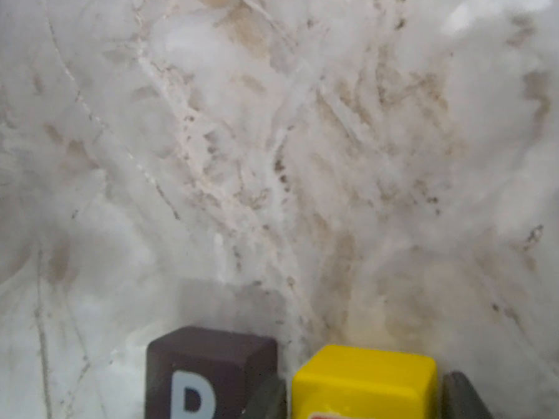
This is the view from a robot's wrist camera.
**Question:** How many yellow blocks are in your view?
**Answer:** There is one yellow block in view.

**Question:** Compared with the spot at pixel [285, 3], is the spot at pixel [487, 166] farther from the camera?
**Answer:** no

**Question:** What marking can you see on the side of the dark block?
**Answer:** A white letter D

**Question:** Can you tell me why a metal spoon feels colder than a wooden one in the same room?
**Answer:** Metal conducts heat away from your hand faster than wood does, so it feels colder even at the same temperature.

**Question:** Quick one: depth of the spot at pixel [536, 383]?
**Answer:** 8.8 cm

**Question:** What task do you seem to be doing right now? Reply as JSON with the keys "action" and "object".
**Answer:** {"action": "grasping", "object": "yellow block"}

**Question:** Figure out whether the marble-patterned desk near [424, 111] or the spot at pixel [130, 224] is nearer the camera.
**Answer:** the marble-patterned desk near [424, 111]

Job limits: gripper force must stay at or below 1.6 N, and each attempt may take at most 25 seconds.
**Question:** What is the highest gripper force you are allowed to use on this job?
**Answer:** You may use a gripper force of at most 1.6 N.

